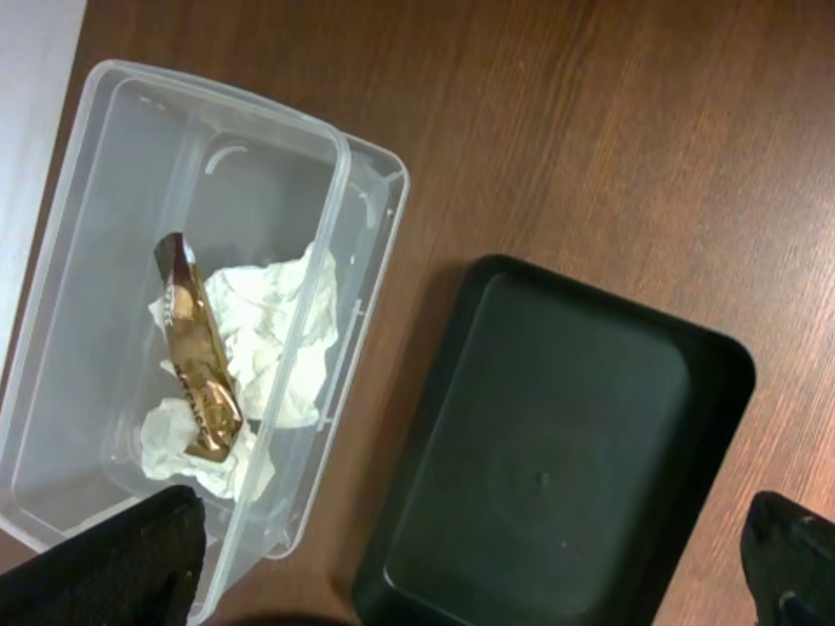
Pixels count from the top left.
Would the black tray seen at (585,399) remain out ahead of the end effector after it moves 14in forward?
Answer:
Nope.
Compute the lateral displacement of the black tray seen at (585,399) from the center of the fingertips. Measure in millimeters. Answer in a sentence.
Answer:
The lateral shift required before the jaws line up with the black tray seen at (585,399) is 77mm to the right.
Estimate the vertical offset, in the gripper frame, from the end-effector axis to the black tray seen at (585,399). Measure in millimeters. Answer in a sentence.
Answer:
The up/down offset of the black tray seen at (585,399) from the tool axis, in gripper coordinates, is 143mm down.
